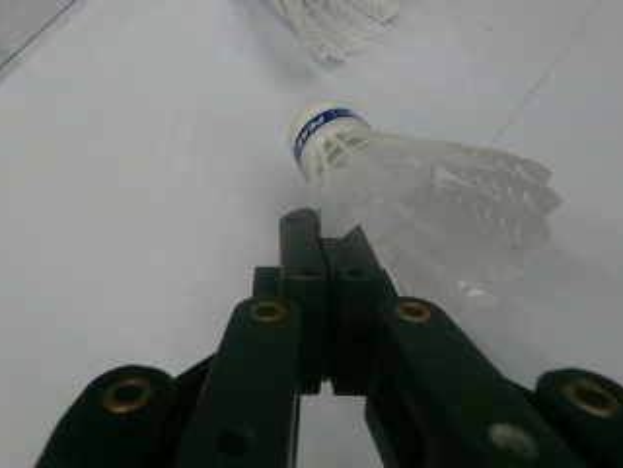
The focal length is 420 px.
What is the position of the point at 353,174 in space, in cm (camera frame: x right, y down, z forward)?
(1.1, -1.6, 11.3)

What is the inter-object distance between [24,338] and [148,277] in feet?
0.19

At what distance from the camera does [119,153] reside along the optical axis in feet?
0.64

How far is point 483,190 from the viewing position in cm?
12.8

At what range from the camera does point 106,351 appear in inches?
6.26

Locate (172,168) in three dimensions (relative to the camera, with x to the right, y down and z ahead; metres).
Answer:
(-0.063, -0.029, 0.187)

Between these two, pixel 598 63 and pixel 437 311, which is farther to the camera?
pixel 598 63

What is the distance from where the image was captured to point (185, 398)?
0.205 feet

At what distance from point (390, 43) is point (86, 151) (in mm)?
153

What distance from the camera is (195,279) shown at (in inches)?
6.52

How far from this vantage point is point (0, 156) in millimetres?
203

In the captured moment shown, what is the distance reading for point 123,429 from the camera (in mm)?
50

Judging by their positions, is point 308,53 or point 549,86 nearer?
point 549,86

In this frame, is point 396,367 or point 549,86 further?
point 549,86

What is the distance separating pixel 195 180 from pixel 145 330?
67 mm

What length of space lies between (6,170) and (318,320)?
0.20 metres

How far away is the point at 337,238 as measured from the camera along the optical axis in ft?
0.32
